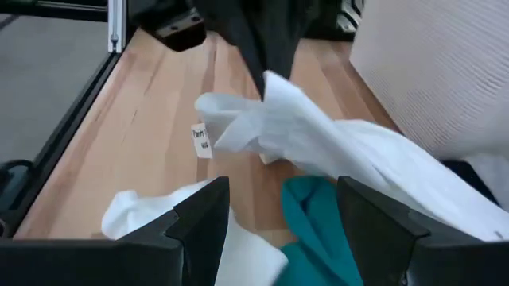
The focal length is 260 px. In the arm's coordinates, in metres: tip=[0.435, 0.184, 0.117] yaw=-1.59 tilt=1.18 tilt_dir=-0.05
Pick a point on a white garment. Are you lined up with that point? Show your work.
White garment: at (253, 262)
Where the gripper would land, going straight down: (263, 272)
Gap right in the image: about -0.006 m
Gap up in the image: about 0.008 m
Image right, in the arm's axes = (cos(yaw), sin(yaw)) = (cos(-1.59), sin(-1.59)) = (-0.019, -1.000)
Image up, in the arm's axes = (-sin(yaw), cos(yaw)) = (1.000, -0.019)
Move = gap right * image right + gap up * image up = -0.006 * (-0.019, -1.000) + 0.008 * (1.000, -0.019) = (0.008, 0.006) m
Goal = tip + move = (0.435, 0.184) + (0.008, 0.006) = (0.443, 0.190) m
Distance to move = sqrt(0.008^2 + 0.006^2) = 0.010 m
Lined up (within 0.02 m)? 0.010 < 0.02, so yes
